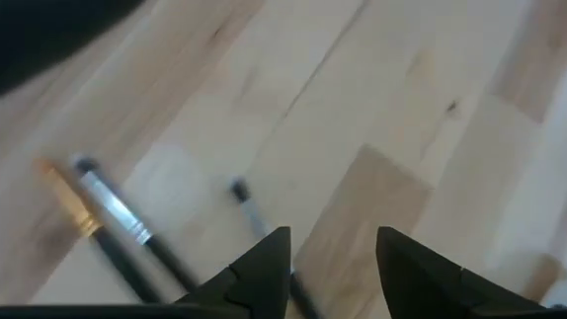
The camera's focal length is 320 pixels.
Which is closer to the gripper's jaws: the thin dark paintbrush at pixel 252,213, or the silver ferrule at pixel 115,205?
[a] the silver ferrule [b] the thin dark paintbrush
Answer: b
